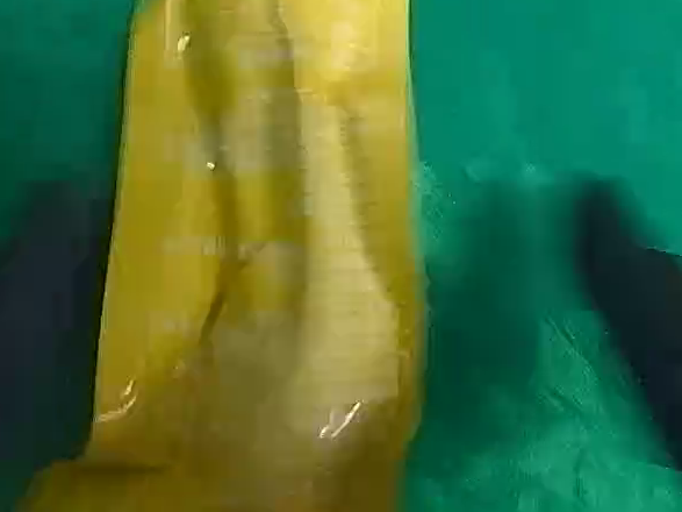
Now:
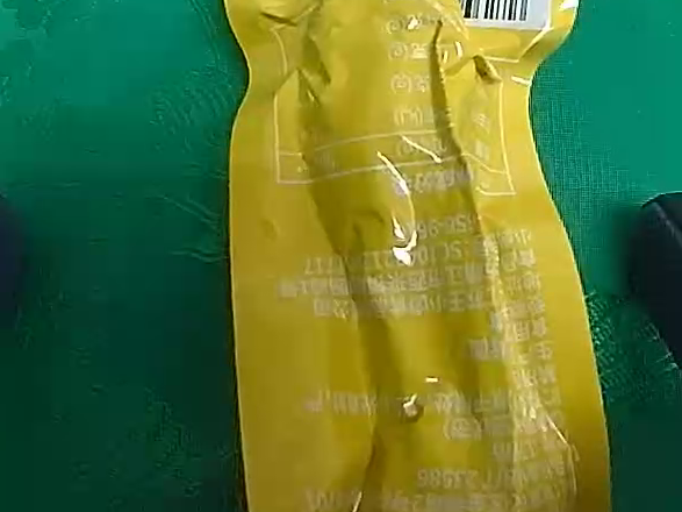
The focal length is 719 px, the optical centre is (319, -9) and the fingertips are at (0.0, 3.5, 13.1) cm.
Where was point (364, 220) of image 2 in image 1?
[222, 89]
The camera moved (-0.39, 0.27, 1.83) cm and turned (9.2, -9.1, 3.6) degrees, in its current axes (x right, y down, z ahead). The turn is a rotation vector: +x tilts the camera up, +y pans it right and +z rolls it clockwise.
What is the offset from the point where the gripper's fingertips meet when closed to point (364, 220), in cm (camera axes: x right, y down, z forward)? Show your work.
Same point in image 1: (222, 89)
Lens distortion: too large to triangulate
Depth by eye ≈ 9.8 cm
Right of the camera ≈ 0.6 cm
Down from the camera ≈ 3.3 cm
From the fingertips = (right, down, depth) - fingertips = (0.6, 3.3, 9.8) - (0.0, 3.5, 13.1) = (0.6, -0.2, -3.3) cm
Is that point where the fingertips would close? maybe
